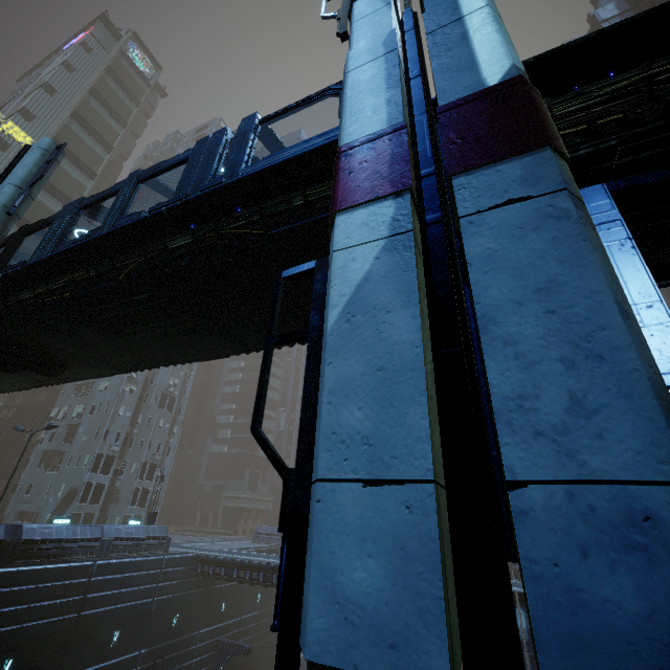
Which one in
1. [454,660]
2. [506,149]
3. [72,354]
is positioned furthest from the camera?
[72,354]

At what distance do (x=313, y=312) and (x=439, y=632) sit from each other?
2.50 metres

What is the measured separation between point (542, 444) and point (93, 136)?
2456 inches

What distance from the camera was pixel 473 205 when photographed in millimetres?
2760

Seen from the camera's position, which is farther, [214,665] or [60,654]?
[214,665]

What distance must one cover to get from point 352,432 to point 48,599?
3037 cm

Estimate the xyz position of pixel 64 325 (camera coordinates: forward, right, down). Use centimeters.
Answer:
(1027, -830, -30)

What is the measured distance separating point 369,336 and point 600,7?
254 ft

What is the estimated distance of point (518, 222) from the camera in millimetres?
2514

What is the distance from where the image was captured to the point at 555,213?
7.96ft

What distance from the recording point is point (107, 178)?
49.9m

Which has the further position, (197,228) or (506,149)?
(197,228)

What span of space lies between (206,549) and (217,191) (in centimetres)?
3803

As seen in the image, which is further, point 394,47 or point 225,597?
point 225,597

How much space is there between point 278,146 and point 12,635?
29.6 meters

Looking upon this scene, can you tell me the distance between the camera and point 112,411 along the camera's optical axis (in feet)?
130

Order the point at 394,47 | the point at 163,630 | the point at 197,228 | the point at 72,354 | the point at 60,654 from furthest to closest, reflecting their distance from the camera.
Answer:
the point at 163,630, the point at 60,654, the point at 72,354, the point at 197,228, the point at 394,47

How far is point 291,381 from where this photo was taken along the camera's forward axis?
76.1 meters

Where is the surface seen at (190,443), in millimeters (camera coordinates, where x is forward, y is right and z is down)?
(64250, -27808, 20781)

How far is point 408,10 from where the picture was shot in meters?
4.62

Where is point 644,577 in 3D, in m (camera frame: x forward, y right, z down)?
(1.44, 1.33, 1.04)

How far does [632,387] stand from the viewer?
177cm

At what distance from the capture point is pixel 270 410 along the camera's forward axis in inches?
2803
